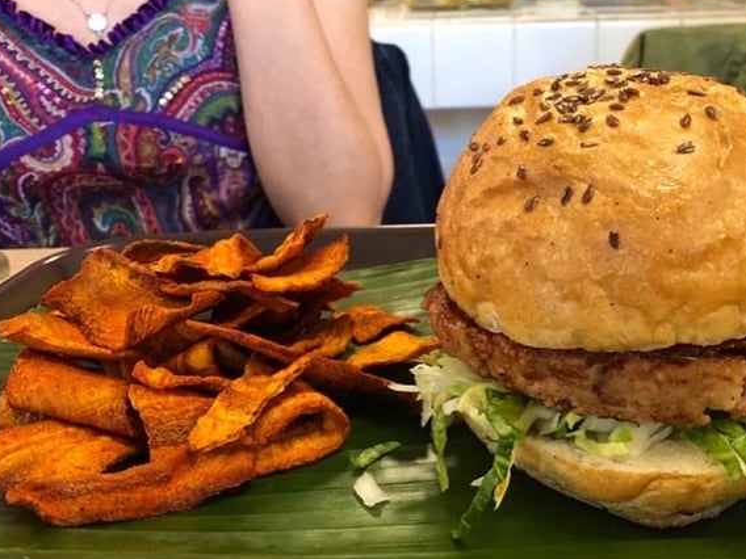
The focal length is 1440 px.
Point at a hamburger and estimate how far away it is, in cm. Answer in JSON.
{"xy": [632, 294], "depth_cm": 37.0}
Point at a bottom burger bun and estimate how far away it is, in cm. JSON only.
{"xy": [633, 479], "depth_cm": 38.4}
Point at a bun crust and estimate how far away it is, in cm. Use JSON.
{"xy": [633, 217], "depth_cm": 37.1}
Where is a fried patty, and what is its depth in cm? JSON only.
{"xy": [640, 372], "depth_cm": 38.1}
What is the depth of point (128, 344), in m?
0.426
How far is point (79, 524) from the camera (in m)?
0.396
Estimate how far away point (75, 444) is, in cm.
41.2
